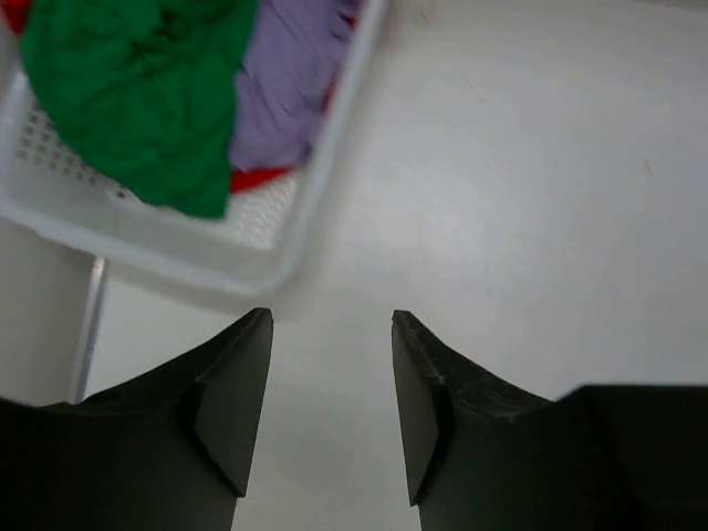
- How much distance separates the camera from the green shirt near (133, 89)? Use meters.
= 0.399
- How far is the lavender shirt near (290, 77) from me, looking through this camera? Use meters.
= 0.415
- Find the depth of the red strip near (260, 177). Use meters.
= 0.425
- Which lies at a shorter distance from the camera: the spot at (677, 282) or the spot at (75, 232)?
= spot at (75, 232)
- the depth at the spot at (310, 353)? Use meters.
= 0.419
